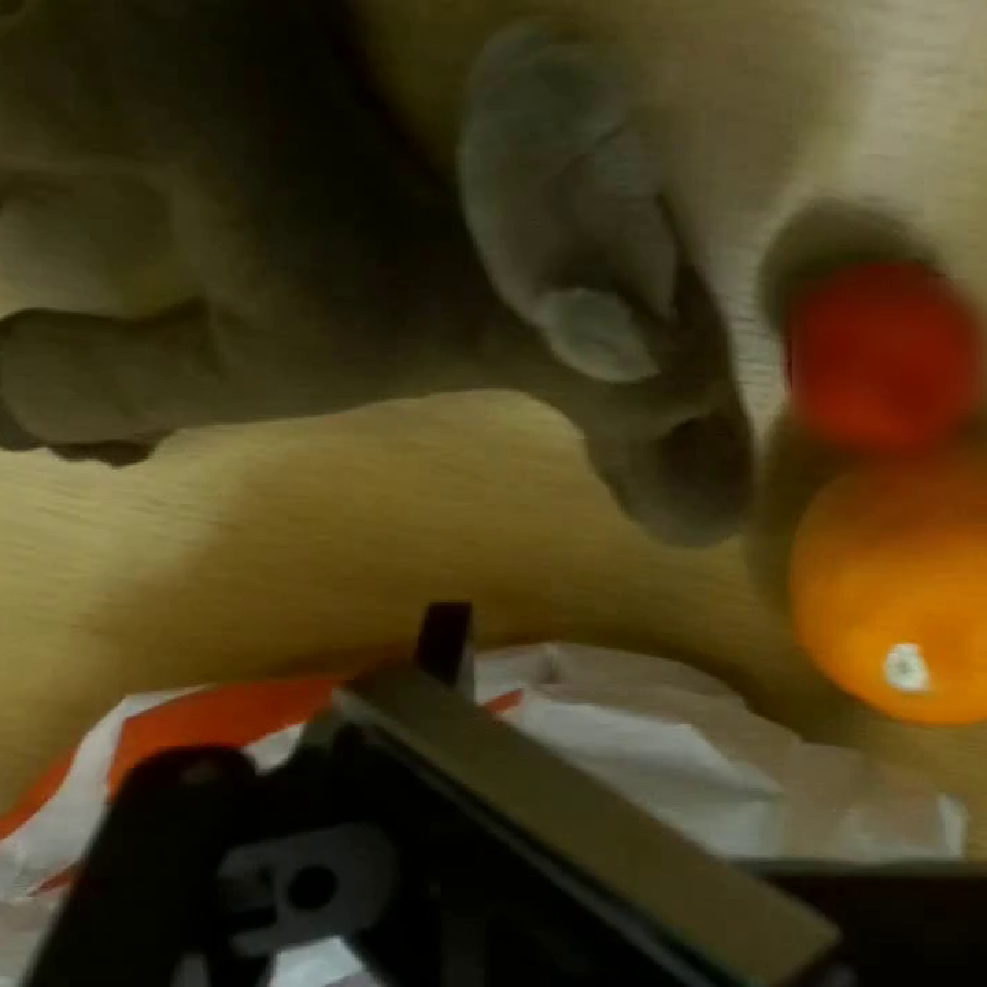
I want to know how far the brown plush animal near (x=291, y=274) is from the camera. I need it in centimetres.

20.2 centimetres, roughly.

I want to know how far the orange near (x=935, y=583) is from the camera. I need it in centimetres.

23.5 centimetres, roughly.

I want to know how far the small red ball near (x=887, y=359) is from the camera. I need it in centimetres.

21.9 centimetres, roughly.

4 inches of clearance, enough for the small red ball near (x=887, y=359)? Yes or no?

Yes

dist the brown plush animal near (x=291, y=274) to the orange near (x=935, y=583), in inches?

Best guess: 6.3 inches.

